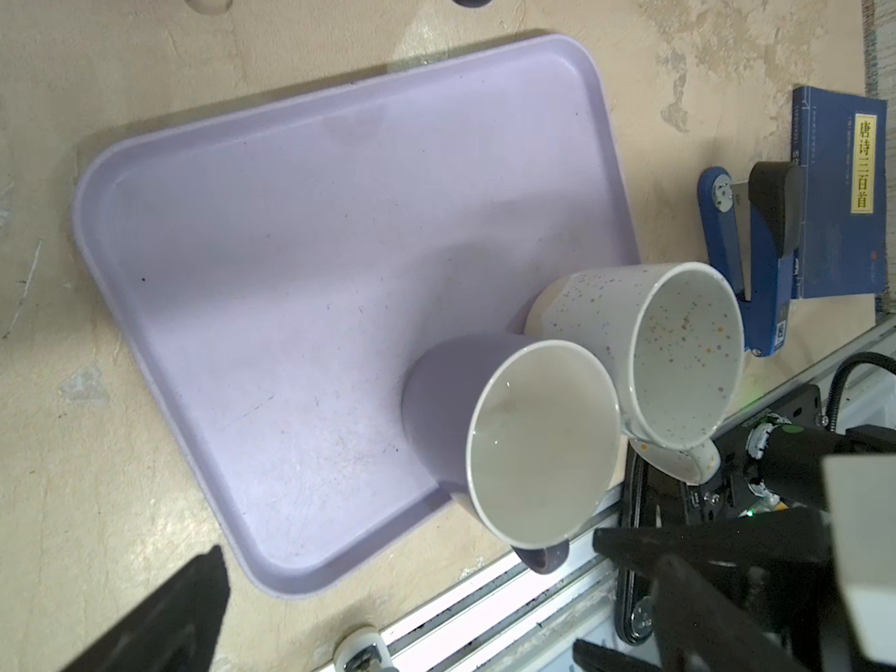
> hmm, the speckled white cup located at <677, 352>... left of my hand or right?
right
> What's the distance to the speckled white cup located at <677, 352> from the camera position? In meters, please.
0.266
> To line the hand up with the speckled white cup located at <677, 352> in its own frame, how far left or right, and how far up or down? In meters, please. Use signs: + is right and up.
0.141, -0.043
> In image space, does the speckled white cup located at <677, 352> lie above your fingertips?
yes
